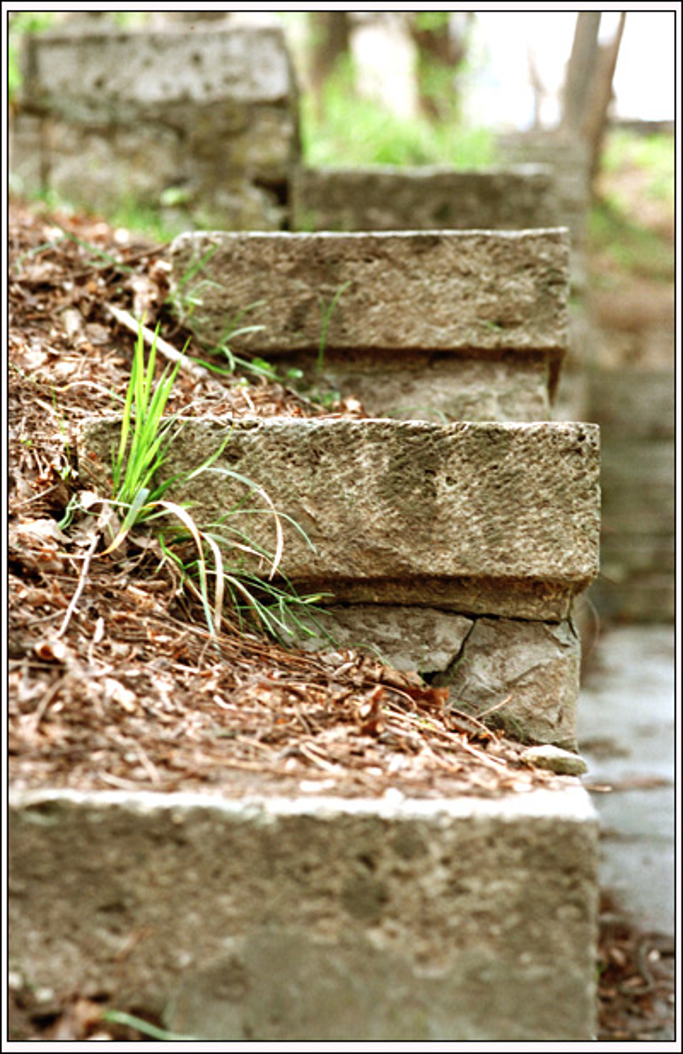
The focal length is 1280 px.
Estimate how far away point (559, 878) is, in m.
0.940
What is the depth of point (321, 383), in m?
1.521
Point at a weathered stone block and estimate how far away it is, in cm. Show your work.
Position in the image: (311, 911)
Opposite edges: (9, 895), (593, 931)
Size in the image = sqrt((593 - 9)**2 + (931 - 895)**2) = 585 px
Physical size ~ 43.0 cm
Distance = focal length * physical size / size in the image = 1280 * 43.0 / 585 = 94.1 cm
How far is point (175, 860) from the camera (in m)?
0.943
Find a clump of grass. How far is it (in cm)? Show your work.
Position in the image: (178, 521)
Opposite edges: (140, 323), (277, 638)
Size in the image = sqrt((277 - 140)**2 + (638 - 323)**2) = 344 px
Physical size ~ 32.1 cm
Distance = focal length * physical size / size in the image = 1280 * 32.1 / 344 = 119.4 cm
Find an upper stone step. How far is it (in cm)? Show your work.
Position in the image: (402, 506)
Opposite edges: (79, 460), (596, 532)
Size in the image = sqrt((596 - 79)**2 + (532 - 460)**2) = 522 px
Physical size ~ 48.9 cm
Distance = focal length * physical size / size in the image = 1280 * 48.9 / 522 = 119.9 cm
